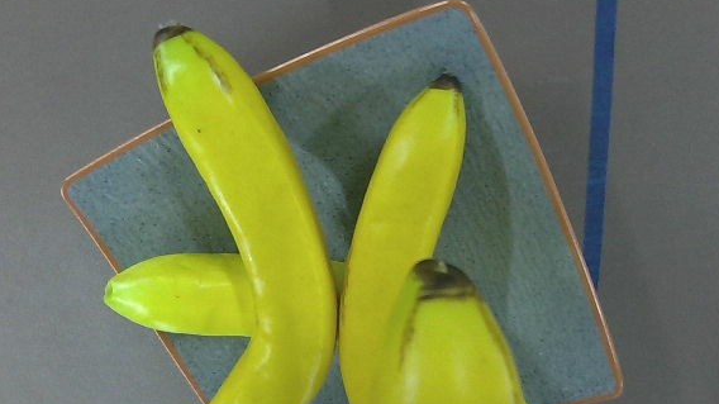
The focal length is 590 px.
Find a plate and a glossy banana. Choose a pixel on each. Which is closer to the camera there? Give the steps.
Plate: at (141, 199), depth ≈ 28.4 cm
Glossy banana: at (408, 198), depth ≈ 24.3 cm
Compare the depths: 24.3 < 28.4
Closer to the camera: glossy banana
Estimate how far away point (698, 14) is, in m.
0.29
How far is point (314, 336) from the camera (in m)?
0.26
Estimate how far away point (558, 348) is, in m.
0.30
